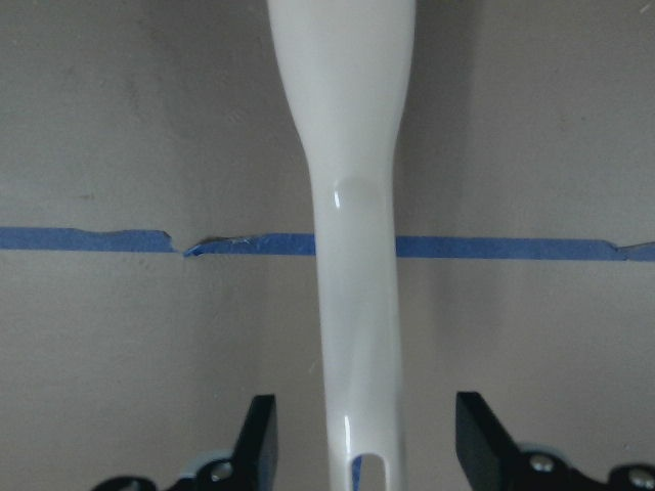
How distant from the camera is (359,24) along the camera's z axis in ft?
0.39

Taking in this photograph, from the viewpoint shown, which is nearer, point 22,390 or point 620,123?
point 620,123

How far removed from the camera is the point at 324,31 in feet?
0.39

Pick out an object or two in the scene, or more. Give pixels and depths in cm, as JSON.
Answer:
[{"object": "white brush handle", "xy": [354, 205], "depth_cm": 13.4}]

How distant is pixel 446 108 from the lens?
0.585ft

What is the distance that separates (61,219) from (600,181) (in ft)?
0.72

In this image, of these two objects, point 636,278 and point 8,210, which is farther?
point 636,278

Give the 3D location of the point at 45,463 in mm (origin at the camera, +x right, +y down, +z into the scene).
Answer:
(-146, 112, 243)

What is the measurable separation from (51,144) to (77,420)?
13.7 centimetres

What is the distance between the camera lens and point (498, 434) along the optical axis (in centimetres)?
12.5

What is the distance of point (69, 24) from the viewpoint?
0.16 m

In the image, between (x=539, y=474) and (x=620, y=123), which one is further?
(x=620, y=123)

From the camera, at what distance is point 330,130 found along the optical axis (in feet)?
0.42

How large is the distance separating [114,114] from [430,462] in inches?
8.88

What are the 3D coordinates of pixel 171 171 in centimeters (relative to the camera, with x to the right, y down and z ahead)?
(-6.1, -3.0, 18.6)

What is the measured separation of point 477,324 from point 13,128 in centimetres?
20.7

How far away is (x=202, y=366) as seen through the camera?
22.3 cm

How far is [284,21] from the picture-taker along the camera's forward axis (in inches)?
4.84
